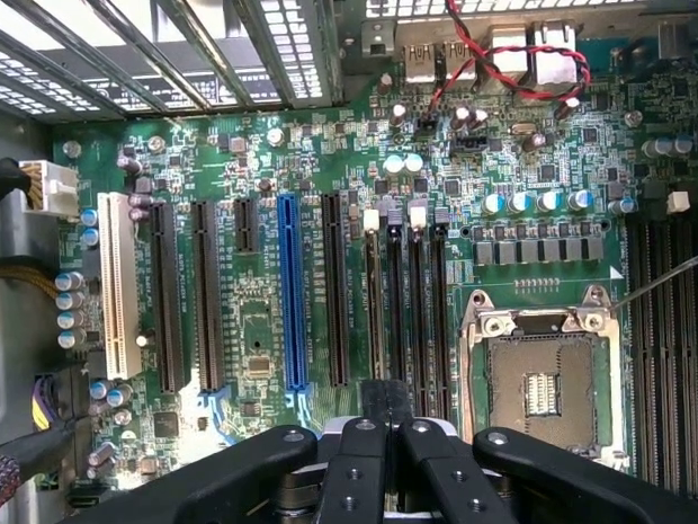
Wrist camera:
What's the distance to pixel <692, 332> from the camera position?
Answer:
It's roughly 211 mm from the lens.
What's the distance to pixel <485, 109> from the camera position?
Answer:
It's roughly 214 mm from the lens.
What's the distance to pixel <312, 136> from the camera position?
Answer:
It's roughly 216 mm from the lens.
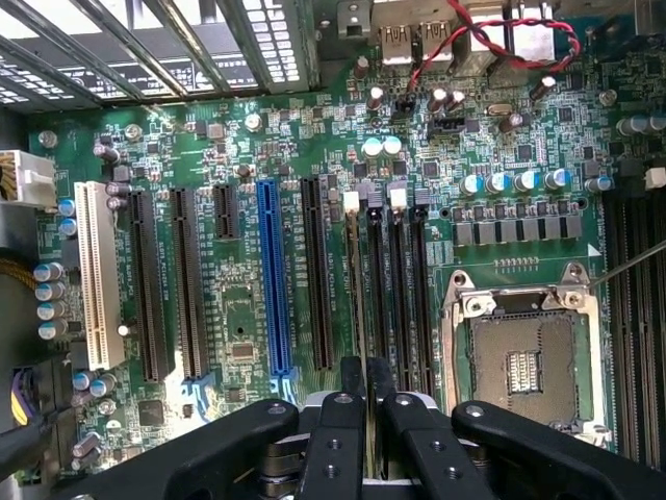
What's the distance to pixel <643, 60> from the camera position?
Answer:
It's roughly 198 mm from the lens.
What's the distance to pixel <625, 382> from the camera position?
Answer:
It's roughly 198 mm from the lens.
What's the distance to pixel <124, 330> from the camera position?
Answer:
It's roughly 188 mm from the lens.
